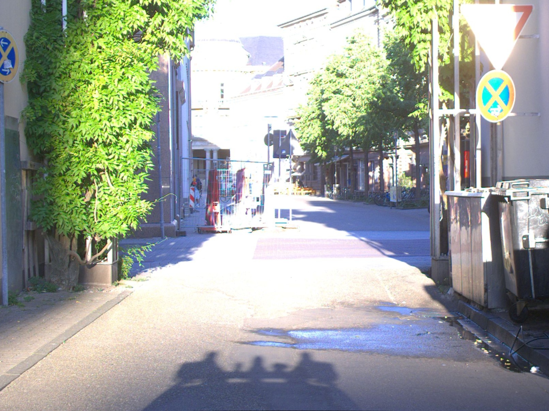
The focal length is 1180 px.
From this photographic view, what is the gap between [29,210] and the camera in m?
14.8

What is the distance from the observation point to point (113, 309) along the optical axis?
13381mm

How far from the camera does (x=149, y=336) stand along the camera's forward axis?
11.0m

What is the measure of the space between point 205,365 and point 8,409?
2220mm

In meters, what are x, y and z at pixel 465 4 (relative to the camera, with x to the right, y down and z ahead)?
(2.53, -2.66, 15.60)

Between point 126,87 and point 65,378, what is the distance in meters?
7.05

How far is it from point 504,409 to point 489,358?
226 cm

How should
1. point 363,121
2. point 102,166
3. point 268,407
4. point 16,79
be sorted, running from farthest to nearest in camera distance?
point 363,121 → point 102,166 → point 16,79 → point 268,407

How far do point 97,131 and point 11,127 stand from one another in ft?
6.11

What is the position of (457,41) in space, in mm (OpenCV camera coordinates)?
(2487, -2215, 15922)

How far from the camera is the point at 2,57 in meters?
13.0

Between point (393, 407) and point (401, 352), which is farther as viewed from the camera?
point (401, 352)

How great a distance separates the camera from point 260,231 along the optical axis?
3299cm

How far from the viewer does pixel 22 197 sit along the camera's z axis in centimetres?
1440

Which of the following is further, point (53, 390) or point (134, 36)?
point (134, 36)

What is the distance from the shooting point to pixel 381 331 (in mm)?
11920

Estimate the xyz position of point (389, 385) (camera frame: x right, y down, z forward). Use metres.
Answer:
(0.86, 1.34, 8.82)

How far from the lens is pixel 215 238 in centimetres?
2928

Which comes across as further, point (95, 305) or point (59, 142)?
point (59, 142)

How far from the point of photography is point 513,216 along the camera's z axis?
12.0m

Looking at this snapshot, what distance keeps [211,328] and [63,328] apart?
1.47 meters

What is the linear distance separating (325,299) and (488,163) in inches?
115

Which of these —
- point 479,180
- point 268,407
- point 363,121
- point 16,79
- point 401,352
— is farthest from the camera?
point 363,121
